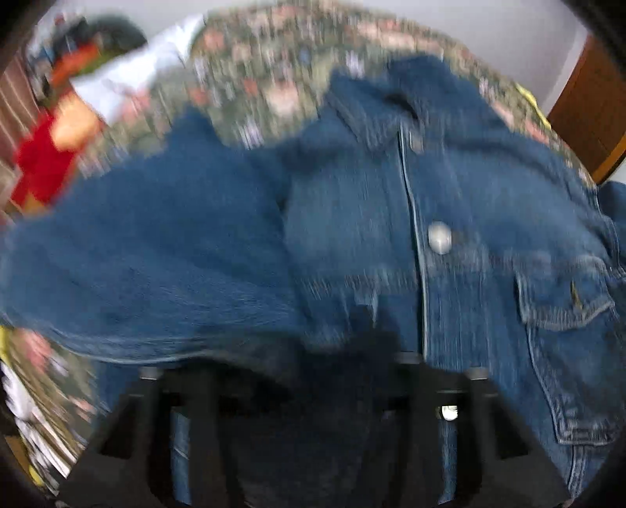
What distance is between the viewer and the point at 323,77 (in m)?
0.214

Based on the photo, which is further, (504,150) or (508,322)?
(504,150)

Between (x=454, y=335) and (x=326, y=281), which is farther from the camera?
(x=326, y=281)

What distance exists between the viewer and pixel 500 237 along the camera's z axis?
125 mm

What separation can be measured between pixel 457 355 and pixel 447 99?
20.0 centimetres

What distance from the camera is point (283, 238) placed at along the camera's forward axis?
16.3 cm

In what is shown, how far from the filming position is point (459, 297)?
11.2 centimetres

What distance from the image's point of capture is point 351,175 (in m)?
0.177

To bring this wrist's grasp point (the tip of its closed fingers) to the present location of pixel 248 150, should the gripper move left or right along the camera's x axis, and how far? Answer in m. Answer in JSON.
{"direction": "left", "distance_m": 0.055}

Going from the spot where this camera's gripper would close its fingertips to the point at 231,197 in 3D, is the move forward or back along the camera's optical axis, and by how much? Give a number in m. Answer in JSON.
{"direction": "forward", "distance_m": 0.033}

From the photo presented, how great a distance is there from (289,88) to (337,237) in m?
0.188

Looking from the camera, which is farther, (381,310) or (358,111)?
(358,111)

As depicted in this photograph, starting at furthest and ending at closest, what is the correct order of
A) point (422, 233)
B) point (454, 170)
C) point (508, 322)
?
point (454, 170) → point (422, 233) → point (508, 322)

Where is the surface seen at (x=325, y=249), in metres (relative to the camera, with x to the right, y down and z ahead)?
(0.008, -0.002, 0.156)

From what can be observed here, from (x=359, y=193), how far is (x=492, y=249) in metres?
0.102

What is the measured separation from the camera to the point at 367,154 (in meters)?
0.178

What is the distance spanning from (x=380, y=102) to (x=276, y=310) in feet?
0.622

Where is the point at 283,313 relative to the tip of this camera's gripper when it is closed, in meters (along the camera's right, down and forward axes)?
(-0.018, 0.002, 0.011)

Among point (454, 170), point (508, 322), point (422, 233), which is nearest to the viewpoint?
point (508, 322)

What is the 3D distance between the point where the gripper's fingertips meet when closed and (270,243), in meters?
0.058

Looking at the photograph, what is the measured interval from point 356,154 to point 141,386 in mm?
198

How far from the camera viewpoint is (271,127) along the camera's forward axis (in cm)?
21.6

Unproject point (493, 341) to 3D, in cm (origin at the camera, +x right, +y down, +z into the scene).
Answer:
(9.6, 4.8, 9.6)

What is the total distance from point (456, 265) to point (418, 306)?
34 mm

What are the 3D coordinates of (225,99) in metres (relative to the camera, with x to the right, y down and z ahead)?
(-0.100, -0.172, 0.217)

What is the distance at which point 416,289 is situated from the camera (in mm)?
123

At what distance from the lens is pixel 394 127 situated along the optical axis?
0.564ft
